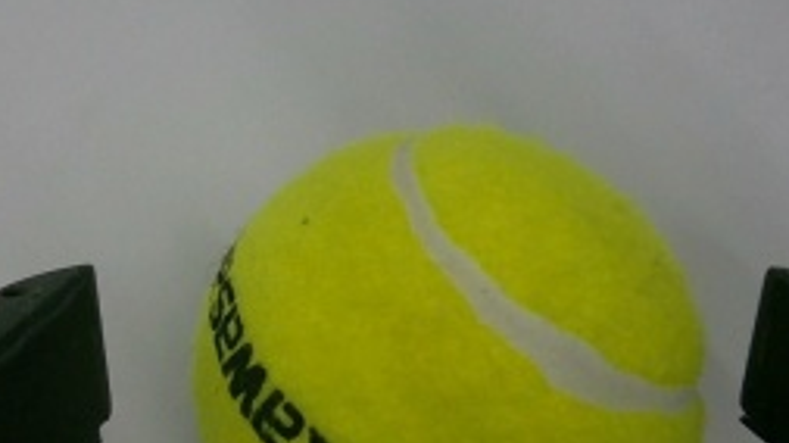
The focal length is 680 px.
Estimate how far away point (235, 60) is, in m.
0.144
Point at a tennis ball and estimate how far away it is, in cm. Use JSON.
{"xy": [447, 357], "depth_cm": 6.8}
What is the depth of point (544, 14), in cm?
14.8
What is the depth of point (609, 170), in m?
0.138
